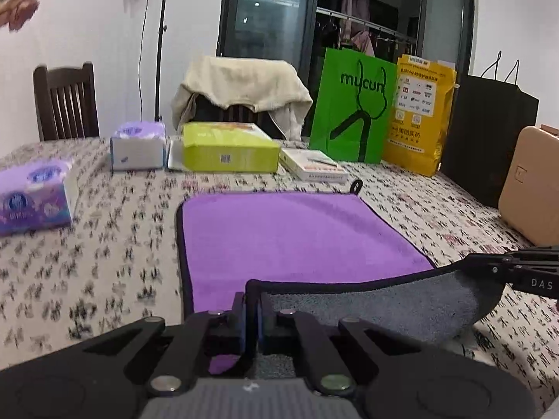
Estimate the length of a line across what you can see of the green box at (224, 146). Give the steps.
Physical size ≈ 16.8 cm
Edge pixels: (183, 146), (280, 148)
Apparent size = √((280 - 183)² + (148 - 146)²) = 97 px
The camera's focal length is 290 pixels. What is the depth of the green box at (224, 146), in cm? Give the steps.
Depth = focal length × physical size / apparent size = 290 × 16.8 / 97 = 50.2 cm
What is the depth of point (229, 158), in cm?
49.0
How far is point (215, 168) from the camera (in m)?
0.493
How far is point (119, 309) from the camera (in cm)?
21.5
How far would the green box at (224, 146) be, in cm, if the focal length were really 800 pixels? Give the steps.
Depth = focal length × physical size / apparent size = 800 × 16.8 / 97 = 138.6 cm
